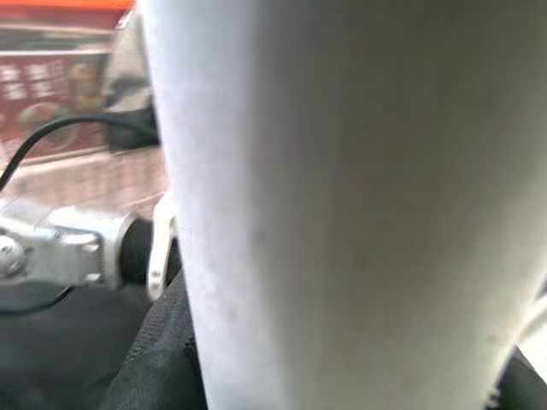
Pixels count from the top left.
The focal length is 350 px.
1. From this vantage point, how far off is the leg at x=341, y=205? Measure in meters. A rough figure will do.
~0.05 meters
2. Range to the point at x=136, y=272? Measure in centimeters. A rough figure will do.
~25 centimeters
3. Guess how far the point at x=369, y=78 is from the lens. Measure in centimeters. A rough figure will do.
~4 centimeters
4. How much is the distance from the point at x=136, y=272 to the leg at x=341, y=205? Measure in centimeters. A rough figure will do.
~23 centimeters
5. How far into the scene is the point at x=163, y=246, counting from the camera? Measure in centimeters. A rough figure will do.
~25 centimeters
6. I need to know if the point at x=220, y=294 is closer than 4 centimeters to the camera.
no
